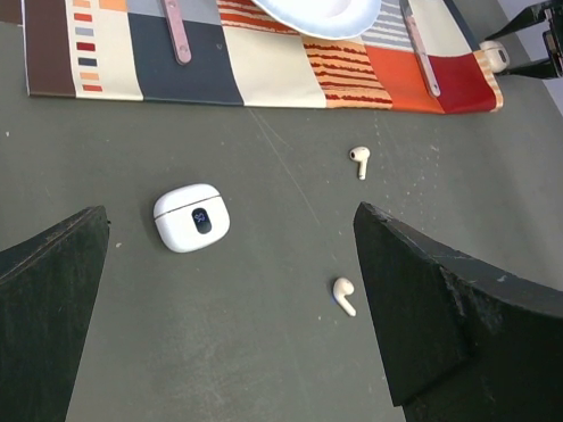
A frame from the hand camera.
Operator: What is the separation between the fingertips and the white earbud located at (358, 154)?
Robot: Approx. 30.6 centimeters
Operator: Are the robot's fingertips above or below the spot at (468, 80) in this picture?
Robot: Below
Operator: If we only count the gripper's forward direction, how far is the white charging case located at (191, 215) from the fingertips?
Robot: Approx. 8.9 centimeters
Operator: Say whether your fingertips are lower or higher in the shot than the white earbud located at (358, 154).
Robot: Lower
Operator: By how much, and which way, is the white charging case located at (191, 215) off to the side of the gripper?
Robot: Left by 2.6 centimeters
